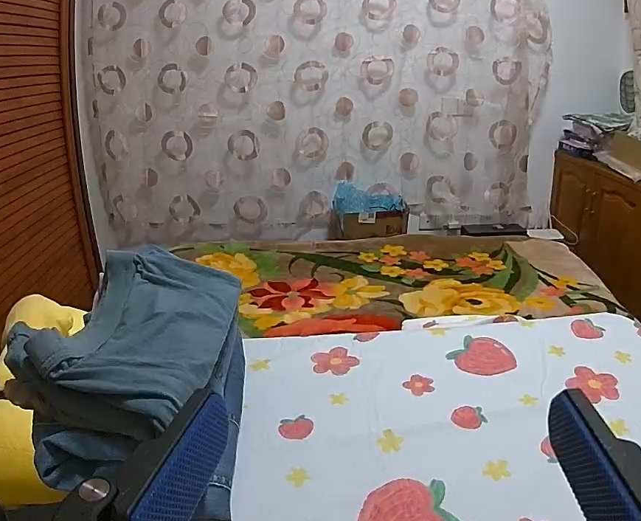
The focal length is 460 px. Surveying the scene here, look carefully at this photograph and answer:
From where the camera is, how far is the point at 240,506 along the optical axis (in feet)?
1.097

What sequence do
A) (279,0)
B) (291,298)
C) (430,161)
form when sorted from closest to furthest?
1. (291,298)
2. (279,0)
3. (430,161)

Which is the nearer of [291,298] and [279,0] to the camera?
[291,298]

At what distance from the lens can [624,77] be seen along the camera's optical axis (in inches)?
75.41

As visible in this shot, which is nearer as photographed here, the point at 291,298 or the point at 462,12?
the point at 291,298

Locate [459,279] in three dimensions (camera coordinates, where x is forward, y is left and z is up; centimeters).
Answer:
(133.7, -42.0, -5.6)

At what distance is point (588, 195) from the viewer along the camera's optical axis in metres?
1.904

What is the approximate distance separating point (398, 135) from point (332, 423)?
189.9cm

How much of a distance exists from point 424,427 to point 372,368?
0.356 feet

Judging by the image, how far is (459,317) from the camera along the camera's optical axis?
3.669ft

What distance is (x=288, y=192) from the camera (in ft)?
7.254

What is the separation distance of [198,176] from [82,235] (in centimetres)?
100.0

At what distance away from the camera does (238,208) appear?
7.307 feet

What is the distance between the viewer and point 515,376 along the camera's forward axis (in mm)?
465

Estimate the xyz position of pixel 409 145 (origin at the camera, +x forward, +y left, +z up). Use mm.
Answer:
(2144, -419, 560)

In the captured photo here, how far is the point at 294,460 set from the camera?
383 mm

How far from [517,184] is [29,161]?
2.139 metres

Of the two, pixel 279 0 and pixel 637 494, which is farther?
pixel 279 0

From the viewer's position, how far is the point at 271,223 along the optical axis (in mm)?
2261

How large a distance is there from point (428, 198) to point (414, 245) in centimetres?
74.1

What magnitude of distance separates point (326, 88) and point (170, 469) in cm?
213.2

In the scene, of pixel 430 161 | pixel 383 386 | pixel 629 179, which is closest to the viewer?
pixel 383 386

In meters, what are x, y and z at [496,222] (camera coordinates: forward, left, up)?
(2.237, -0.905, 0.203)
